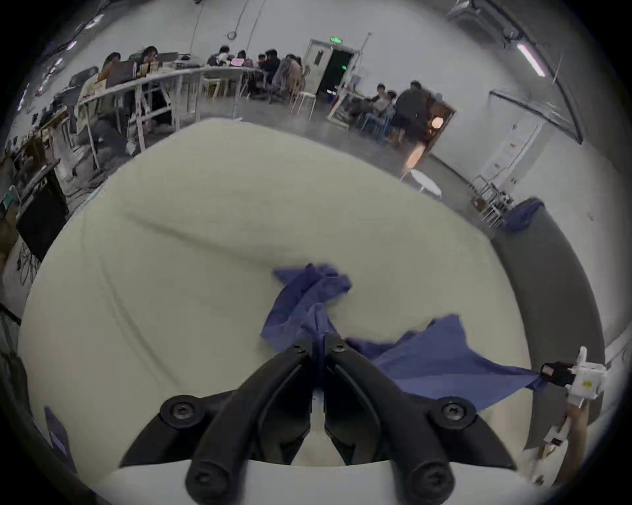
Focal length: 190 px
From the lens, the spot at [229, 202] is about 417 millimeters away.
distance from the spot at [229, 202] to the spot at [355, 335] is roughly 410 millimeters
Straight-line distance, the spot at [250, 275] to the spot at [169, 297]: 155 millimeters.
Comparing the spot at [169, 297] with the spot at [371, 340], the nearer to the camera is the spot at [169, 297].
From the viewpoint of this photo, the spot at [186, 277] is 280 millimeters away.
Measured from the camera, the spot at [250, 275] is 329 millimeters away.
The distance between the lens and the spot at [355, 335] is 324 millimeters.
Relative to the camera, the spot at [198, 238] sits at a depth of 332 millimeters.
